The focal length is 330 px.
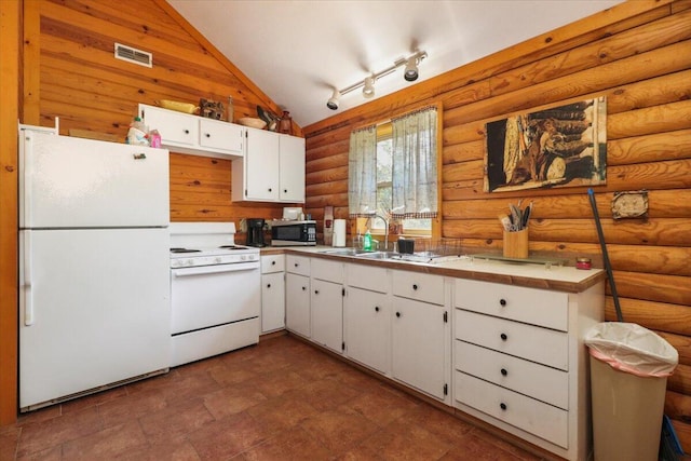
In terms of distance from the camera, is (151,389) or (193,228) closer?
(151,389)

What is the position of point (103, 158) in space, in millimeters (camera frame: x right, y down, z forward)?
(-1611, -481, 2162)

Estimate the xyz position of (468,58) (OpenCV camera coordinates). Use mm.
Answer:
(906, -1270, 2406)

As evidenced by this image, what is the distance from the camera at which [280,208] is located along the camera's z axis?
3.97 m

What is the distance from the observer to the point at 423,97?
2.76 meters

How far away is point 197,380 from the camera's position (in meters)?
2.38

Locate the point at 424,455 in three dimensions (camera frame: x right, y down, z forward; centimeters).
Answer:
(39, 111, 161)

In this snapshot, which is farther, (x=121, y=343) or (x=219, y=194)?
(x=219, y=194)

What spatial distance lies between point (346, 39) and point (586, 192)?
2123mm

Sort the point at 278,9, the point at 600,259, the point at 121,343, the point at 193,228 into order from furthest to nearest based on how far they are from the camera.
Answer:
1. the point at 193,228
2. the point at 278,9
3. the point at 121,343
4. the point at 600,259

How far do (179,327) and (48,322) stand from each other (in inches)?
31.2

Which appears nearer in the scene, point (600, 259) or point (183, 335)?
point (600, 259)

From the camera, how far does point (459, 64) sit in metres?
2.47

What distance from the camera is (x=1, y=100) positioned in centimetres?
185

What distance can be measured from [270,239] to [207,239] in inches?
28.5

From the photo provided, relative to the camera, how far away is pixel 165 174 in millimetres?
2428

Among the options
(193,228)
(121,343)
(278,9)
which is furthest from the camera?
(193,228)

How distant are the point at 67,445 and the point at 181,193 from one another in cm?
215

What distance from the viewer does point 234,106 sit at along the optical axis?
3.61m

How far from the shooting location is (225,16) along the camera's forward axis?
2973 mm

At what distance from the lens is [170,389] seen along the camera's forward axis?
7.40 feet

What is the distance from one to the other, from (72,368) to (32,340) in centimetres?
29

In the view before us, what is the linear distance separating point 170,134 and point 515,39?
111 inches
